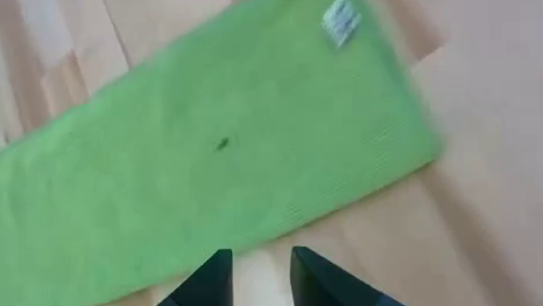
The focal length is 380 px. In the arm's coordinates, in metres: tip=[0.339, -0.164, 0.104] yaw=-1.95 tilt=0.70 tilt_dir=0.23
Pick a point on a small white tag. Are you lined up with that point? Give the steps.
Small white tag: at (341, 19)
Where the gripper would land if lowered vertically: (333, 271)
Error right in the picture ≈ 0.016 m
Error up in the picture ≈ 0.145 m
Picture right, in the arm's axes = (cos(yaw), sin(yaw)) = (cos(-1.95), sin(-1.95)) = (-0.370, -0.929)
Picture up, in the arm's axes = (-sin(yaw), cos(yaw)) = (0.929, -0.370)
Move = error right × picture right + error up × picture up = 0.016 × (-0.370, -0.929) + 0.145 × (0.929, -0.370) = (0.129, -0.069) m
Target = tip + move = (0.339, -0.164) + (0.129, -0.069) = (0.468, -0.233) m
Distance to move = √(0.129² + (-0.069)²) = 0.146 m
Lined up (within 0.02 m)? 0.146 ≥ 0.02, so no
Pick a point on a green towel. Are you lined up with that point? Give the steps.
Green towel: at (261, 125)
Where the gripper would land if lowered vertically: (333, 271)
Error right in the picture ≈ -0.036 m
Error up in the picture ≈ 0.089 m
Picture right, in the arm's axes = (cos(yaw), sin(yaw)) = (cos(-1.95), sin(-1.95)) = (-0.370, -0.929)
Picture up, in the arm's axes = (-sin(yaw), cos(yaw)) = (0.929, -0.370)
Move = error right × picture right + error up × picture up = -0.036 × (-0.370, -0.929) + 0.089 × (0.929, -0.370) = (0.096, 0.001) m
Target = tip + move = (0.339, -0.164) + (0.096, 0.001) = (0.435, -0.163) m
Distance to move = √(0.096² + 0.001²) = 0.096 m
Lined up (within 0.02 m)? 0.096 ≥ 0.02, so no
